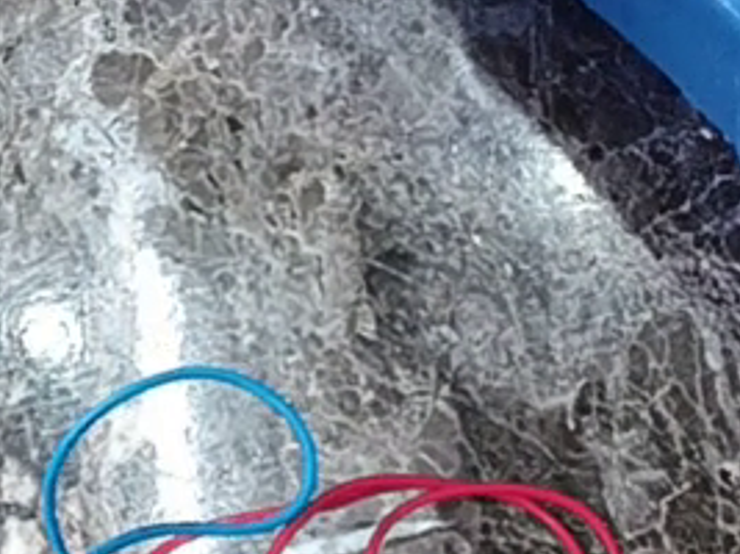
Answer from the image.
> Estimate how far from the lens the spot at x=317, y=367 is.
17.5 cm
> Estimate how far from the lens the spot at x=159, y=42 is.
21.3 cm
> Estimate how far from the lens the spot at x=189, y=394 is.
17.9 cm
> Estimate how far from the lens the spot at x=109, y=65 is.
21.5 cm
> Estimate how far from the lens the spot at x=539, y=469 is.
15.8 cm
